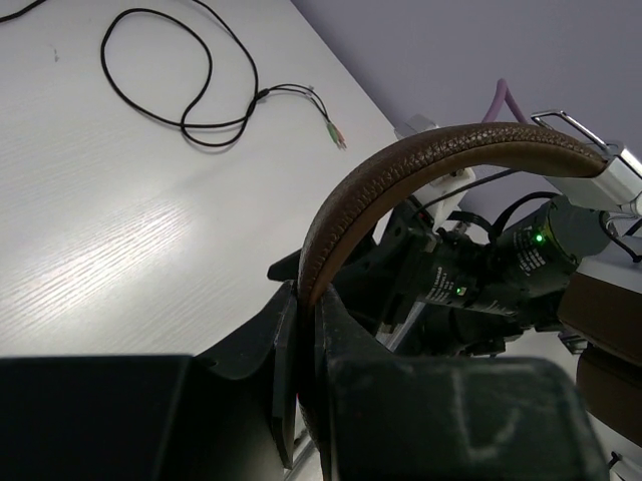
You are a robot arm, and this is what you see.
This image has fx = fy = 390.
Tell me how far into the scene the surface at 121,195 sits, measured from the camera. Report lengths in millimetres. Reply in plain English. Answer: The distance from the camera to the surface at 121,195 is 431 millimetres.
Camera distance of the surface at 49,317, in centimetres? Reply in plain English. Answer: The z-distance from the camera to the surface at 49,317 is 35.4 centimetres.
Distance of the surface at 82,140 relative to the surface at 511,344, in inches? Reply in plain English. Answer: A string stretched from the surface at 511,344 to the surface at 82,140 would measure 27.7 inches.
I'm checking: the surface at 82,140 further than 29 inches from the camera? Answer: no
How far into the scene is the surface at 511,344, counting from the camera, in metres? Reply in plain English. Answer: Measured from the camera, the surface at 511,344 is 0.676 metres away.
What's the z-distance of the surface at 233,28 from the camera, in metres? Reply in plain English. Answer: Relative to the camera, the surface at 233,28 sits at a depth of 0.626 metres.
